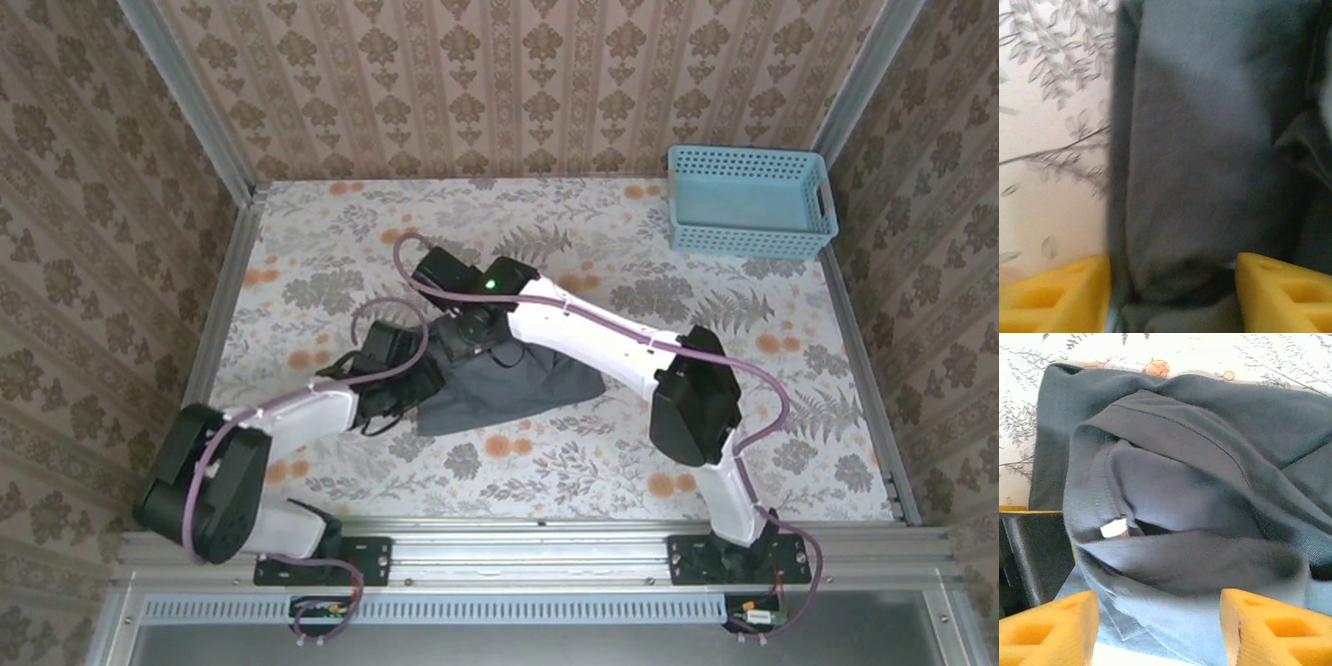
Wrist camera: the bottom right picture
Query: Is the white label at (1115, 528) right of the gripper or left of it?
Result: The white label at (1115, 528)? left.
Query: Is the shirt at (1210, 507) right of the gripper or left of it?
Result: The shirt at (1210, 507)? right.
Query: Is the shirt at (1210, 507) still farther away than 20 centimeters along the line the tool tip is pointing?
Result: no
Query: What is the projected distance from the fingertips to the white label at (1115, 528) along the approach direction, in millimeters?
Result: I'd say 54 millimeters.
